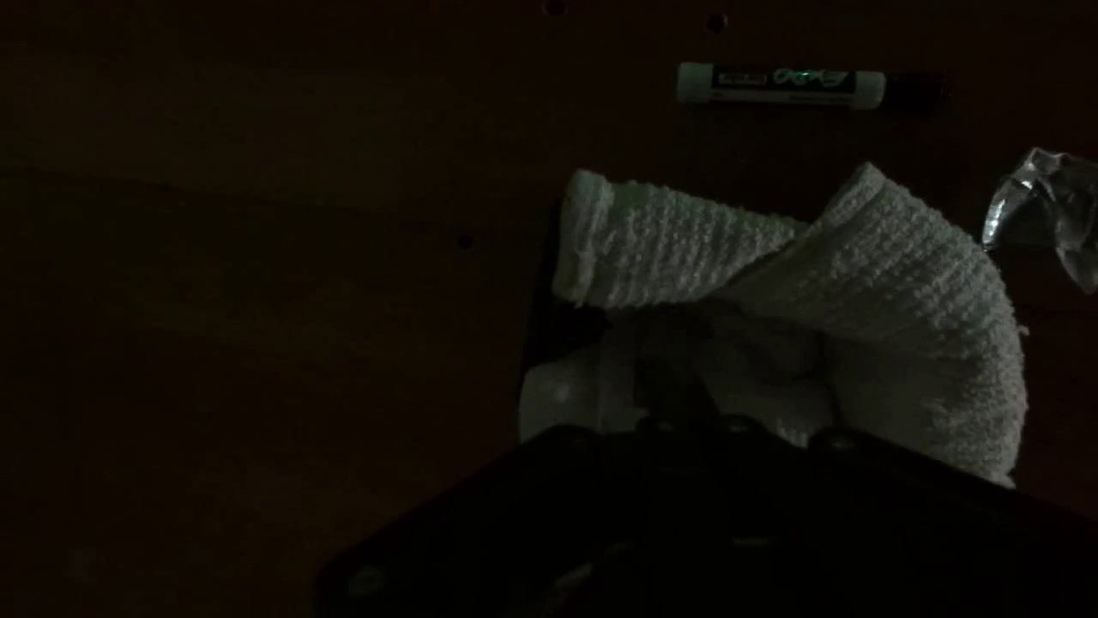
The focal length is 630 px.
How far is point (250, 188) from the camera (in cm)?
38.8
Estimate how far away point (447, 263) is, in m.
0.373
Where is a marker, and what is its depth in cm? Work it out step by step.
Location: (710, 82)
Edge pixels: (677, 82), (946, 93)
Apparent size = √((946 - 677)² + (93 - 82)²) = 269 px
Actual size ≈ 12.2 cm
Depth = focal length × actual size / apparent size = 630 × 12.2 / 269 = 28.6 cm
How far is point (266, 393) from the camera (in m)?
0.430
